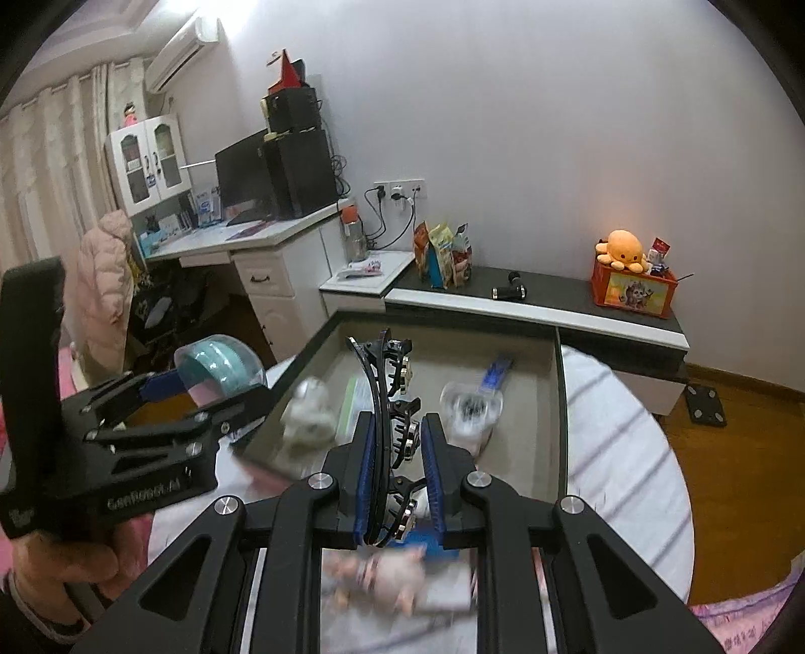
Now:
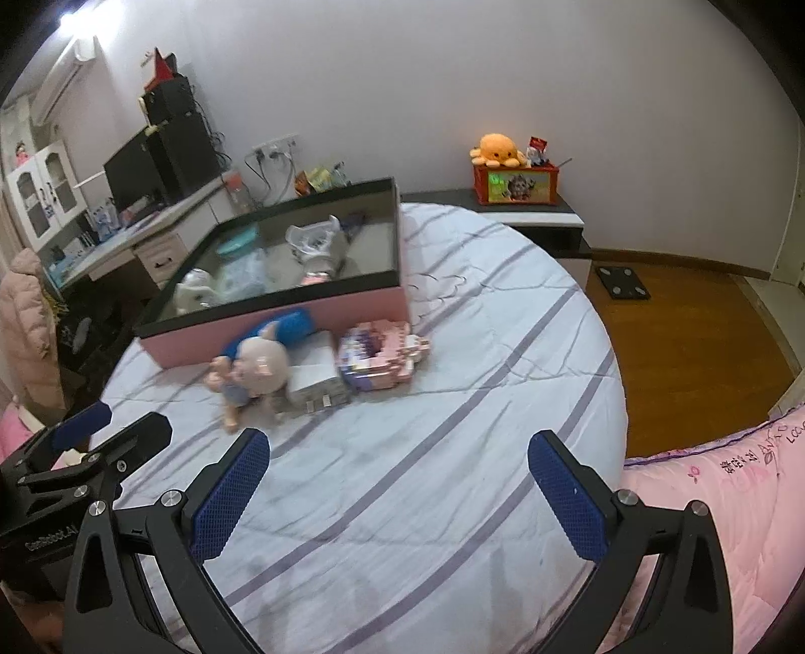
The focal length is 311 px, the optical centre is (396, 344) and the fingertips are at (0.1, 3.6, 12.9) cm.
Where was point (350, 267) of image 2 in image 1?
[497, 443]
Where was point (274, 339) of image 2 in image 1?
[418, 561]
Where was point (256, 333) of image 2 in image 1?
[399, 547]
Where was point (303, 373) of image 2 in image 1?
[436, 586]
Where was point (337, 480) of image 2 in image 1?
out of view
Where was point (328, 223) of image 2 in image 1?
[488, 390]
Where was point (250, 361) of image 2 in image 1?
[388, 584]
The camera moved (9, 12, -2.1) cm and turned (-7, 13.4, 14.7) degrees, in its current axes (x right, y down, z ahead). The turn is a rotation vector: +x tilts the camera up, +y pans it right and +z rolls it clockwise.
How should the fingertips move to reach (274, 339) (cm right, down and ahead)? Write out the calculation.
Match in image 1: (418, 561)
Lens distortion: too large to triangulate
Depth by eye ≈ 20.4 cm
Right of the camera ≈ -8.5 cm
Down from the camera ≈ -0.4 cm
Offset = (right, down, depth) − fingertips = (-8.5, -0.4, 20.4) − (0.1, 3.6, 12.9) = (-8.6, -4.0, 7.5) cm
Is that point where the fingertips would close? no
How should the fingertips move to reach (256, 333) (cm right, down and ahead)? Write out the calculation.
Match in image 1: (399, 547)
Lens distortion: too large to triangulate
Depth by eye ≈ 21.5 cm
Right of the camera ≈ -10.4 cm
Down from the camera ≈ -0.8 cm
Offset = (right, down, depth) − fingertips = (-10.4, -0.8, 21.5) − (0.1, 3.6, 12.9) = (-10.5, -4.4, 8.6) cm
Is that point where the fingertips would close? no
